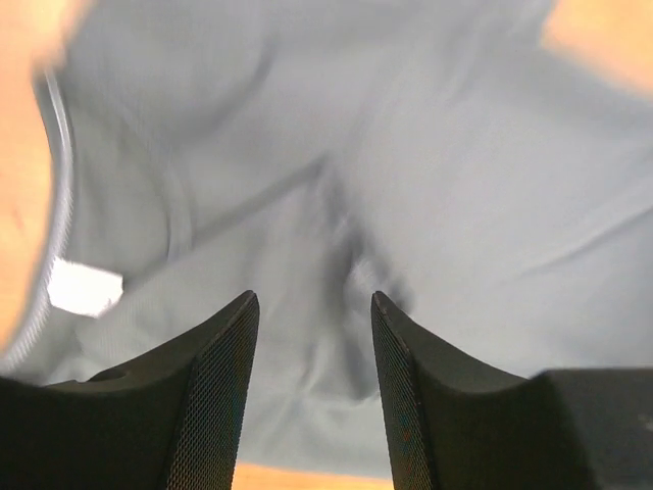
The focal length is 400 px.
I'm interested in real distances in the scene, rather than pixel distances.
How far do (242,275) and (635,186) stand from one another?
28.2 centimetres

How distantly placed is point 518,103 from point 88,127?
237 mm

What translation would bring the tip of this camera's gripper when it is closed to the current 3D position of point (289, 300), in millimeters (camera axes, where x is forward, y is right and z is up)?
(96, -18, -12)

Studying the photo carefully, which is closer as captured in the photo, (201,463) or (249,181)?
(201,463)

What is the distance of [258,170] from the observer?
21.5cm

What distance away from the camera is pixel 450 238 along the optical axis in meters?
0.260

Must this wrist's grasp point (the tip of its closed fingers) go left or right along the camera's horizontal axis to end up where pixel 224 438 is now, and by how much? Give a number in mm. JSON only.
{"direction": "left", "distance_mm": 20}

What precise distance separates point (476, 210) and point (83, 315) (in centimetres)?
24.2

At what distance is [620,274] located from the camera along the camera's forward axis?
0.311 m

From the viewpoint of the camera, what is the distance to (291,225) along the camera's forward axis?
0.754 feet

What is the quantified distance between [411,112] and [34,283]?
0.222 meters

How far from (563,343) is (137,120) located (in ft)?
1.118

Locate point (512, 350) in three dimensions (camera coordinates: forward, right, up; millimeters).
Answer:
(309, 143, -78)

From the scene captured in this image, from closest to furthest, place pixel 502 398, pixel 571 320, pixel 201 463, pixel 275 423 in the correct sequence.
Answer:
pixel 502 398 → pixel 201 463 → pixel 275 423 → pixel 571 320

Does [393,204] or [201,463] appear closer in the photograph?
[201,463]

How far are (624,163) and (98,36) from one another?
1.072 feet

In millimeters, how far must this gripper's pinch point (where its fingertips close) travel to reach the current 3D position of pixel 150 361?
73

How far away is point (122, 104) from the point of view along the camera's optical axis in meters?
0.188

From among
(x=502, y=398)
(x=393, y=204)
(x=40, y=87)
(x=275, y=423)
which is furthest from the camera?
(x=275, y=423)

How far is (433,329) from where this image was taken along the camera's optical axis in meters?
0.281

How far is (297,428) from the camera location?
281mm

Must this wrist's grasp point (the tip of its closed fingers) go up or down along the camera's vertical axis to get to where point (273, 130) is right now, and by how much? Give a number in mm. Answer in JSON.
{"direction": "up", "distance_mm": 82}

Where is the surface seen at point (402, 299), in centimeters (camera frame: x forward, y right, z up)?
(26.6, 4.9, -3.3)

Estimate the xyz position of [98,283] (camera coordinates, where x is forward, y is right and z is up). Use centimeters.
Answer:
(21.3, -12.4, -1.8)

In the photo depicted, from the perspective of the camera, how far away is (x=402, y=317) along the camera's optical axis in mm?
113

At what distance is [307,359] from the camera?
0.264 m

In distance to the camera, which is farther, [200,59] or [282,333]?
[282,333]
